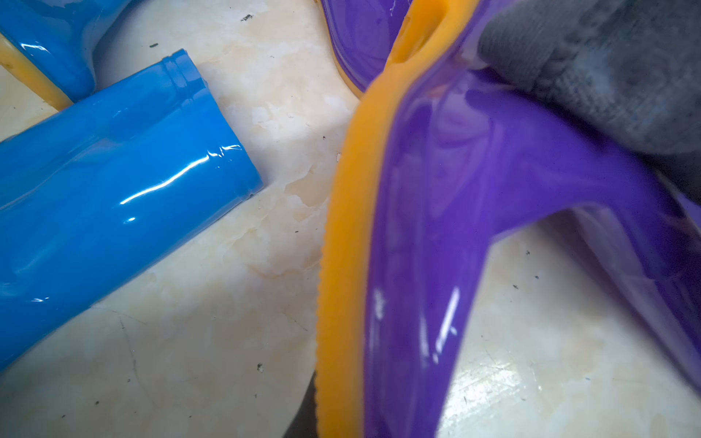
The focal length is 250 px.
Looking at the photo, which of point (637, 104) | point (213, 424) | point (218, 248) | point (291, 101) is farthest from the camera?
point (291, 101)

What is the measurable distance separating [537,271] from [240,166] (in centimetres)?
20.8

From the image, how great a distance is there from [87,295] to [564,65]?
241 mm

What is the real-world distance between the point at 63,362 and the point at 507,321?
0.889 ft

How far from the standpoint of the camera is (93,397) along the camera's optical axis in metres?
0.139

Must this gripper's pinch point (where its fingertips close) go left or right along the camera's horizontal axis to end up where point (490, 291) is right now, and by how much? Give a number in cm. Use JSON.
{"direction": "right", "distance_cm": 9.2}

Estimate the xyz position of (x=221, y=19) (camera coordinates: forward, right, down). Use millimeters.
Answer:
(243, -130, -178)

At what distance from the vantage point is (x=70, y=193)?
0.129m

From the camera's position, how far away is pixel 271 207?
17.9 centimetres

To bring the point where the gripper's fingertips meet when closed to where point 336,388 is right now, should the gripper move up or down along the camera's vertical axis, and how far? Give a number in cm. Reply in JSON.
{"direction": "up", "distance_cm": 1.9}

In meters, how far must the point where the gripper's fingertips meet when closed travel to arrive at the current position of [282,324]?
0.075

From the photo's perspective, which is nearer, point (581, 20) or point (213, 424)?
point (581, 20)

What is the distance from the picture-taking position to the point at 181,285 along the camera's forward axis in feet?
0.523

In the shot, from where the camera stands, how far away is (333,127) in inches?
8.01

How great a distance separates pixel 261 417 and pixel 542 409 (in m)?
0.163

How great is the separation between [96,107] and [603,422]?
363mm

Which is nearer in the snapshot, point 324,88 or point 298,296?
point 298,296

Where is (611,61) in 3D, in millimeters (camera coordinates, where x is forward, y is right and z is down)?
(61, 65, -35)

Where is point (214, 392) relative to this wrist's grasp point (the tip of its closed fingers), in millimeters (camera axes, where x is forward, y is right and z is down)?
(46, -80, 48)

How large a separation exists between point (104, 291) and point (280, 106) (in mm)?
169

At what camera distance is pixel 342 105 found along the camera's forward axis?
0.211 m

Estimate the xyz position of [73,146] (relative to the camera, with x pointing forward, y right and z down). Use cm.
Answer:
(14.9, -17.0, -3.7)

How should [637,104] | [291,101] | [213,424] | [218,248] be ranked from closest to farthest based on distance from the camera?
[637,104] → [213,424] → [218,248] → [291,101]

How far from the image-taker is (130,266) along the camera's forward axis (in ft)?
0.489

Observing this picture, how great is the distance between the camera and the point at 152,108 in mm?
159

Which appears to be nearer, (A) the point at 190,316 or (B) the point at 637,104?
(B) the point at 637,104

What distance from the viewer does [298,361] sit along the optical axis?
147 mm
